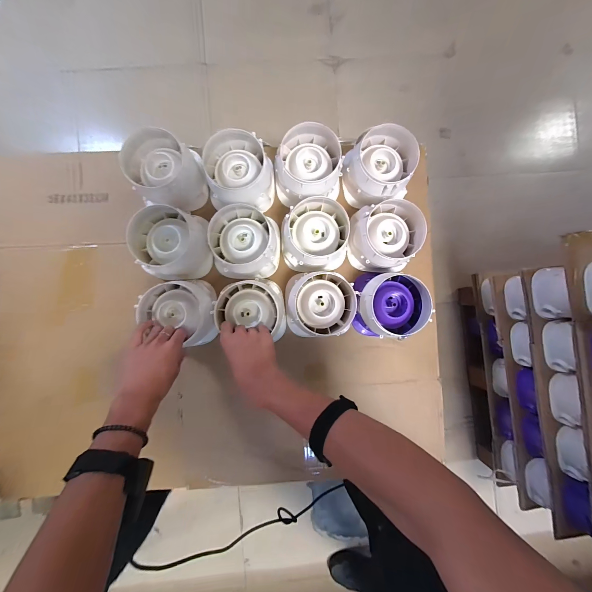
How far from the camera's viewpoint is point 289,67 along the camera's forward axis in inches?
41.49

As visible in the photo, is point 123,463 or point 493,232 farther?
point 493,232

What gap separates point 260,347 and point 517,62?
182.3 centimetres

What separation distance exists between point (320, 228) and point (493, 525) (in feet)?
1.539

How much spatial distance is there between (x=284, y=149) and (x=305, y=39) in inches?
33.93

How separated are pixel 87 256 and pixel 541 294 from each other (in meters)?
1.105

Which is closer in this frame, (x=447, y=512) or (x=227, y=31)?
(x=447, y=512)

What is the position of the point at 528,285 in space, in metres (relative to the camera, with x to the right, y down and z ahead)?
(0.630, -0.027, 0.711)

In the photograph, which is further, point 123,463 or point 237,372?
point 237,372

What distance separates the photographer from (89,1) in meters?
0.977

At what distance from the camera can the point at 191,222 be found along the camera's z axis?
1.587 feet

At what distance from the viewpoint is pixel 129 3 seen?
38.67 inches

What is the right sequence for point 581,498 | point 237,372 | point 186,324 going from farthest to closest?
1. point 581,498
2. point 186,324
3. point 237,372

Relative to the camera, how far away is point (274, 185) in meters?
0.571

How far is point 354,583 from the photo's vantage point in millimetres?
909

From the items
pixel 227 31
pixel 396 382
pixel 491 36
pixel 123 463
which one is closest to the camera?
pixel 123 463

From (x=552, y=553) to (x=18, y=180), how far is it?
213.6 cm

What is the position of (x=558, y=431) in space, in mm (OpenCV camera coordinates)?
(704, 364, 706)

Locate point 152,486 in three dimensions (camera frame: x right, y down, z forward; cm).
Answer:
(-29.1, 38.6, 53.3)

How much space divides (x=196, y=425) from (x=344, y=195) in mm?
594

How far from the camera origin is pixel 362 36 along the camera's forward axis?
104.5cm

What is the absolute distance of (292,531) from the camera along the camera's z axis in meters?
1.027

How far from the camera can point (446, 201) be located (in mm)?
1142
